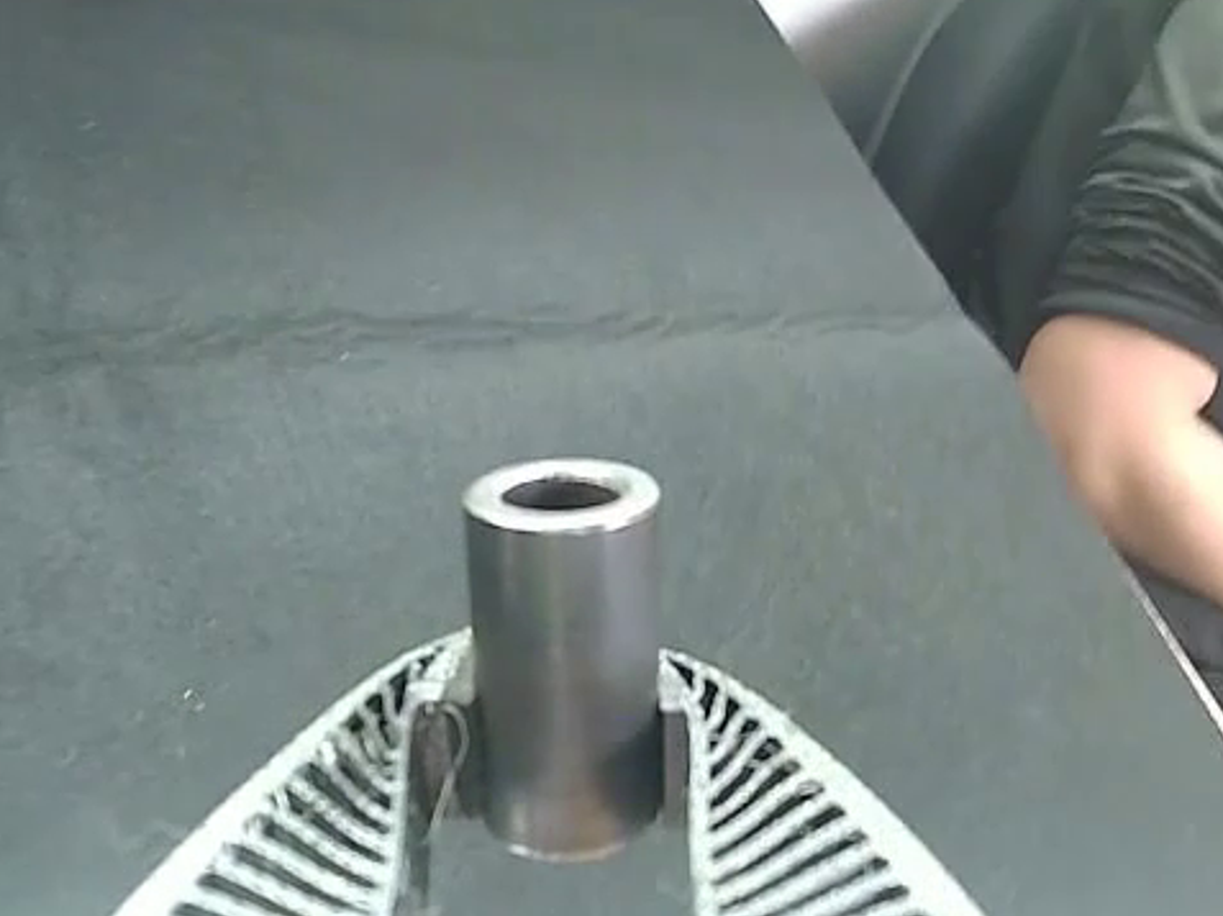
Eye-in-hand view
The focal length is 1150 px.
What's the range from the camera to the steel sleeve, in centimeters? 11.6
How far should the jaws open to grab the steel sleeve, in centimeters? 1.9
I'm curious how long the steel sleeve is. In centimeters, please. 4.3
